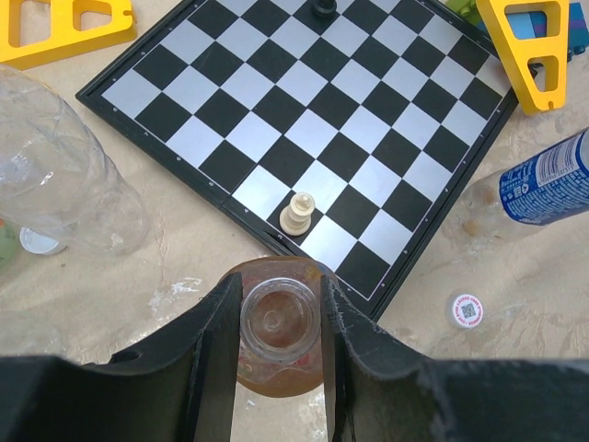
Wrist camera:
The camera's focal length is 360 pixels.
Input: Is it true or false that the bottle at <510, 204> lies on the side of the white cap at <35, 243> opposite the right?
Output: false
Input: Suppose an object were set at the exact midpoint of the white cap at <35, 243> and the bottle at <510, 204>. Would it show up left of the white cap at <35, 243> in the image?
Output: no
